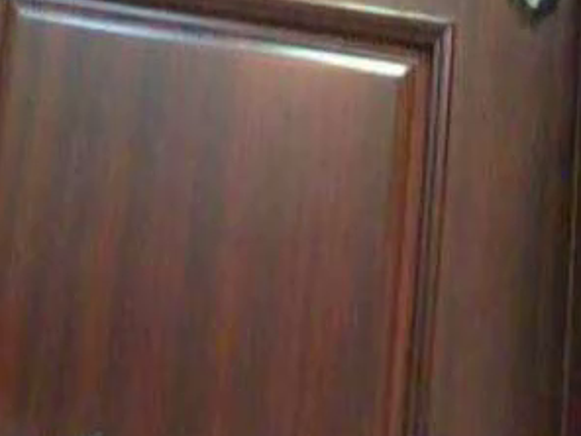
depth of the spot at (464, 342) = 56.3 cm
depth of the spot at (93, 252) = 54.1 cm
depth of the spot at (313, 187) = 56.9 cm
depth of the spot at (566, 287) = 57.4 cm
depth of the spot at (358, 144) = 57.9 cm
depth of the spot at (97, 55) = 56.5 cm
